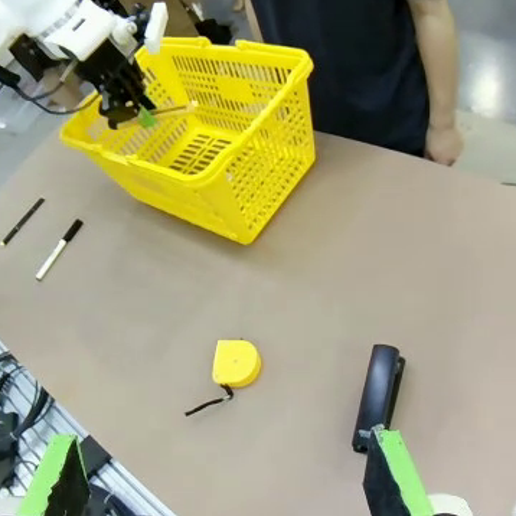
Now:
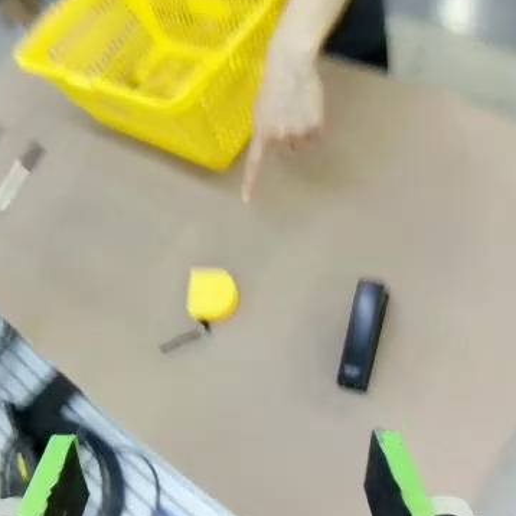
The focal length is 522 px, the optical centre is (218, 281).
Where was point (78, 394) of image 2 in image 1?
[107, 463]
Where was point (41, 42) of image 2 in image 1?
[80, 120]
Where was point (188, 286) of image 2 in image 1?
[214, 355]
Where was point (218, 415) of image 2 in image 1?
[237, 478]
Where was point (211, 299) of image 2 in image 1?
[234, 366]
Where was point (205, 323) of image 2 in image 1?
[228, 389]
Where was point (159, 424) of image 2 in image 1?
[179, 485]
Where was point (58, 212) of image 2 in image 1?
[93, 283]
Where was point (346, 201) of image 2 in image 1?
[366, 273]
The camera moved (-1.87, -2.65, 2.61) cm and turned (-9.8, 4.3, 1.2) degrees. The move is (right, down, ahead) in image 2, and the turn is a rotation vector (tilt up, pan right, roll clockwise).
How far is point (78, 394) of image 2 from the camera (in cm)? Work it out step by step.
Match in image 1: (107, 463)
Lens distortion: too large to triangulate
Depth ≈ 81.0 cm
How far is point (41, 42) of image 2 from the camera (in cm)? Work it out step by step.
Match in image 1: (80, 120)
Lens distortion: too large to triangulate
Depth ≈ 69.7 cm
